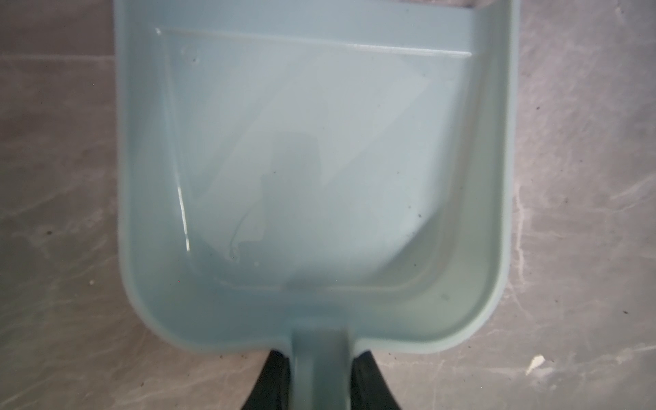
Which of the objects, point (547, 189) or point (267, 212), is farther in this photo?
point (547, 189)

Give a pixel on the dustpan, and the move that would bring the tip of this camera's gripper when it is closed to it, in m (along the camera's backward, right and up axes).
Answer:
[312, 160], offset (0.006, -0.002, 0.065)

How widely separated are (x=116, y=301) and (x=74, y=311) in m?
0.017

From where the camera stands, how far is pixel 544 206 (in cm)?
11.1

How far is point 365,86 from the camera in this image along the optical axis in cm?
8.6

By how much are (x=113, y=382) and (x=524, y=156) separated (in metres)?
0.210

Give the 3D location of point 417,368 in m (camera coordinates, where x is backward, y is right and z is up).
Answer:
(-0.122, 0.051, -0.083)

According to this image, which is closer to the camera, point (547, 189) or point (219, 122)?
point (219, 122)

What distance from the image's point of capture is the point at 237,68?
81 millimetres

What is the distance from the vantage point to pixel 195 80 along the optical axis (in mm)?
81

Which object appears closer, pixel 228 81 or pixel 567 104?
pixel 228 81

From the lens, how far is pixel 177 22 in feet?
0.257

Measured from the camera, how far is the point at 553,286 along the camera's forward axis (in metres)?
0.121

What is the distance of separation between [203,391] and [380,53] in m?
0.159

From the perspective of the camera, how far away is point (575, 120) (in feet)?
0.343

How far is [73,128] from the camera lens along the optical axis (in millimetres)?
83

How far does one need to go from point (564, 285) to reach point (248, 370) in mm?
168

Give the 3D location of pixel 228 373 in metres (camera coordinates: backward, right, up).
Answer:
(-0.110, -0.044, -0.077)
